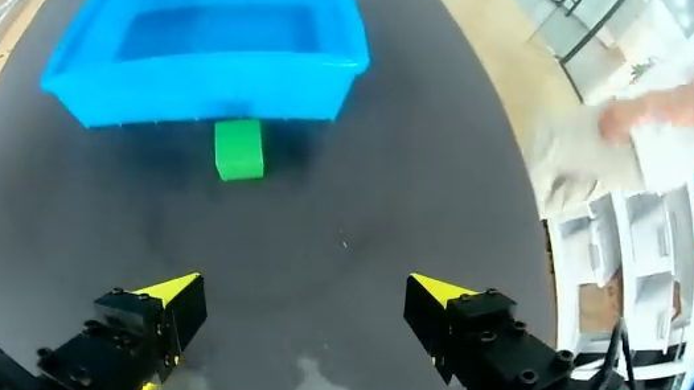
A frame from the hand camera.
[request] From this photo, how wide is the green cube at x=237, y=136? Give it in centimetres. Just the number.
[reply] 3
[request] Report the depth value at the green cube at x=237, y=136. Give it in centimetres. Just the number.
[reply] 17
